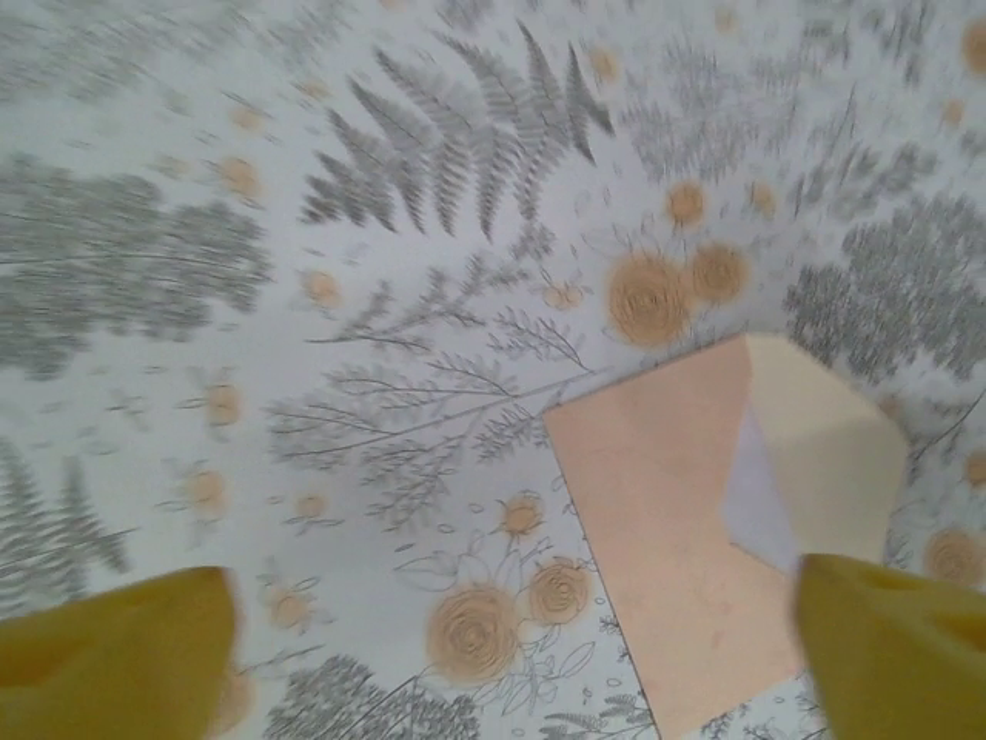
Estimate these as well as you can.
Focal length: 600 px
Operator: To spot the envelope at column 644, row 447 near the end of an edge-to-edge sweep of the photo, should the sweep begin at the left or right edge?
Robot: left
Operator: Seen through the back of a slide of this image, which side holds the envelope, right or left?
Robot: left
